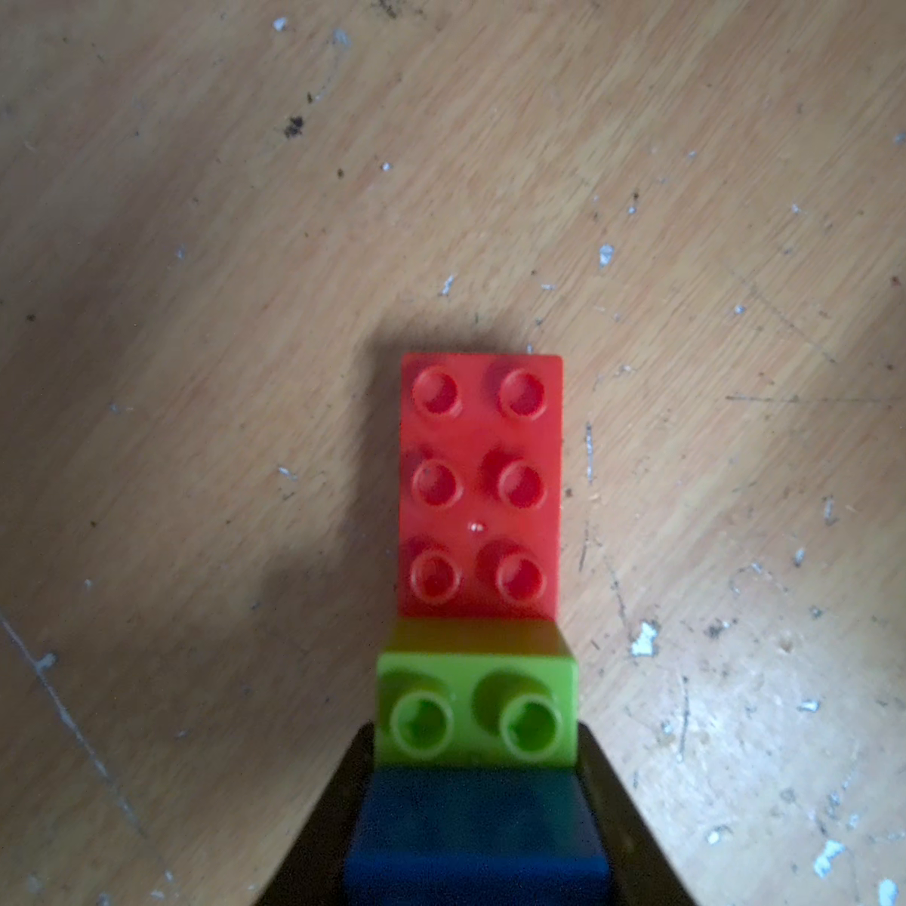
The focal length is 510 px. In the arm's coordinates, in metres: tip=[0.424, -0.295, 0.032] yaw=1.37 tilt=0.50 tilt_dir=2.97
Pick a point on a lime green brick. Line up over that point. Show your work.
Lime green brick: at (478, 719)
Where the gripper would land: (463, 745)
Offset right in the picture ~ 0.003 m
Offset up in the picture ~ 0.011 m
Picture right, in the arm's axes = (cos(yaw), sin(yaw)) = (cos(1.37), sin(1.37)) = (0.199, 0.980)
Picture up, in the arm's axes = (-sin(yaw), cos(yaw)) = (-0.980, 0.199)
Move = offset right * picture right + offset up * picture up = 0.003 * (0.199, 0.980) + 0.011 * (-0.980, 0.199) = (-0.010, 0.005) m
Target = tip + move = (0.424, -0.295) + (-0.010, 0.005) = (0.414, -0.290) m
Length of the move = sqrt((-0.010)**2 + 0.005**2) = 0.011 m
Lined up already (within 0.02 m)? 0.011 < 0.02, so yes
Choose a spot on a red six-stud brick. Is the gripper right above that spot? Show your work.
Red six-stud brick: at (478, 481)
Where the gripper would land: (463, 745)
Offset right in the picture ~ 0.003 m
Offset up in the picture ~ 0.046 m
Picture right, in the arm's axes = (cos(yaw), sin(yaw)) = (cos(1.37), sin(1.37)) = (0.199, 0.980)
Picture up, in the arm's axes = (-sin(yaw), cos(yaw)) = (-0.980, 0.199)
Move = offset right * picture right + offset up * picture up = 0.003 * (0.199, 0.980) + 0.046 * (-0.980, 0.199) = (-0.044, 0.012) m
Target = tip + move = (0.424, -0.295) + (-0.044, 0.012) = (0.380, -0.283) m
Length of the move = sqrt((-0.044)**2 + 0.012**2) = 0.046 m
Lined up (within 0.02 m)? 0.046 >= 0.02, so no
